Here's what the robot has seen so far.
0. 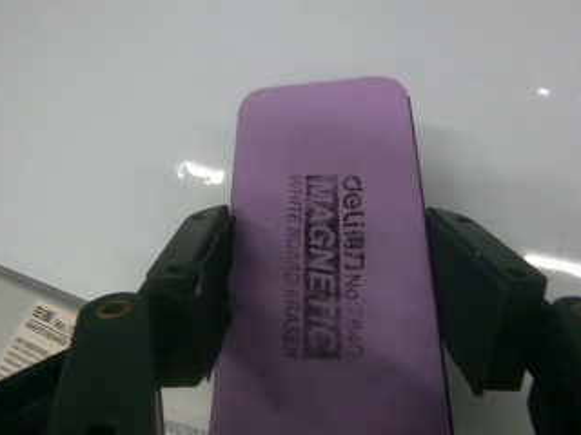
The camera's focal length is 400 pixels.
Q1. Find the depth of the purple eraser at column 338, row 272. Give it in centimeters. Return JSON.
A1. {"value_cm": 8.5}

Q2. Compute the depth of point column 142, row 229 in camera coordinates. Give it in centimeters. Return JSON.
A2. {"value_cm": 15.8}

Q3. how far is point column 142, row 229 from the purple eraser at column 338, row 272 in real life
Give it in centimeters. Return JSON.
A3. {"value_cm": 10.1}

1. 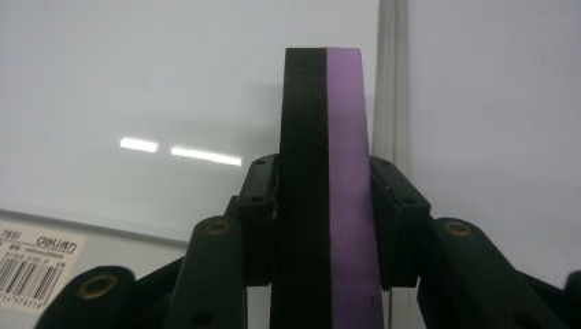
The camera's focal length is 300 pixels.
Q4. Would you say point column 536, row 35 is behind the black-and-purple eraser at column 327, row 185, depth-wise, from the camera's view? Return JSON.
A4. {"value": true}

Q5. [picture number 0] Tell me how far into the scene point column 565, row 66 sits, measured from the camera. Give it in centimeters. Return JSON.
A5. {"value_cm": 15.0}

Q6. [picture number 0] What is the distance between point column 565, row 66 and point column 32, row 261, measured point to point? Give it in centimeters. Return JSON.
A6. {"value_cm": 22.6}

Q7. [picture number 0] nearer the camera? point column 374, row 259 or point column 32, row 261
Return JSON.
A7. {"value": "point column 374, row 259"}

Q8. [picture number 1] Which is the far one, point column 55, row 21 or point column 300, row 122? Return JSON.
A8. {"value": "point column 55, row 21"}

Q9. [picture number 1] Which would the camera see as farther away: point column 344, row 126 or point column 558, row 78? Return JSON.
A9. {"value": "point column 558, row 78"}

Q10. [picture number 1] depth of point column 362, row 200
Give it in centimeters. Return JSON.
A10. {"value_cm": 8.5}

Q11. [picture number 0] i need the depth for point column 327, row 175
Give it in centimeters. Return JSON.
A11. {"value_cm": 9.3}

